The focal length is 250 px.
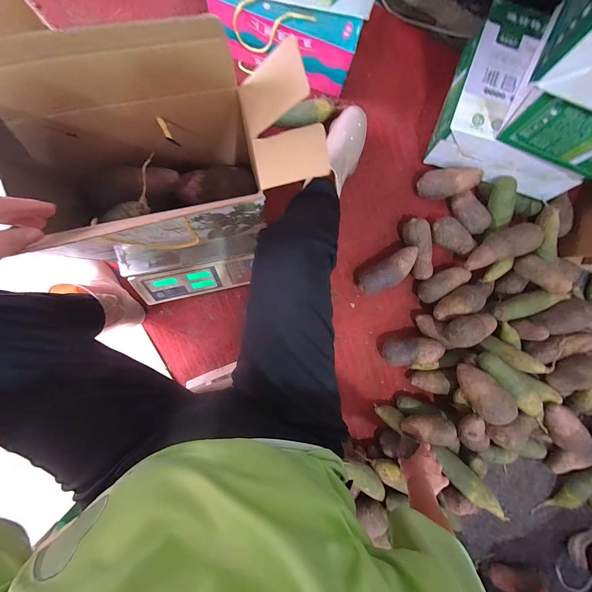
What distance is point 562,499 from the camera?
2.594 feet

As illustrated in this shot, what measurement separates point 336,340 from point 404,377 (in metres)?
0.240

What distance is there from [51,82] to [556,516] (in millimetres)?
1530

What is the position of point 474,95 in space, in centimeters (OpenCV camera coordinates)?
(41.0, -46.2, 57.9)

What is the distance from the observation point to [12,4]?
0.423 m

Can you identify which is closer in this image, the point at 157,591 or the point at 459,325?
the point at 157,591

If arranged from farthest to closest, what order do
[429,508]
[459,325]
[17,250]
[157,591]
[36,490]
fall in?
[459,325] → [429,508] → [36,490] → [17,250] → [157,591]

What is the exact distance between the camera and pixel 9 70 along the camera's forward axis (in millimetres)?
248

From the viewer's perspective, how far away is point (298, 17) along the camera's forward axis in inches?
21.53

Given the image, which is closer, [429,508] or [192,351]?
[429,508]

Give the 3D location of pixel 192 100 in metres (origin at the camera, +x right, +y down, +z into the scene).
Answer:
(-0.138, -0.261, 0.337)

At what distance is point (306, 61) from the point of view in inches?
23.72

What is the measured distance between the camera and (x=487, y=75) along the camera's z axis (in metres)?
0.583

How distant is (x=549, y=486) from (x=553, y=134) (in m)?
1.014

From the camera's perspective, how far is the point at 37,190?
0.395 metres

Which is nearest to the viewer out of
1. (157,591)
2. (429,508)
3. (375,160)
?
(157,591)

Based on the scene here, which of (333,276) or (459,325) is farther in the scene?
(333,276)

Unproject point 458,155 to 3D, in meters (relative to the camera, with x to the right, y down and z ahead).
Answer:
(0.417, -0.359, 0.644)

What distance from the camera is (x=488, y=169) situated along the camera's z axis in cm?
68.1

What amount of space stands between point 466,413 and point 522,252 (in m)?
0.452

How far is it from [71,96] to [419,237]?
2.327 feet

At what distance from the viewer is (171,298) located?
26.39 inches

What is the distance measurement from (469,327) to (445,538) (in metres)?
0.450
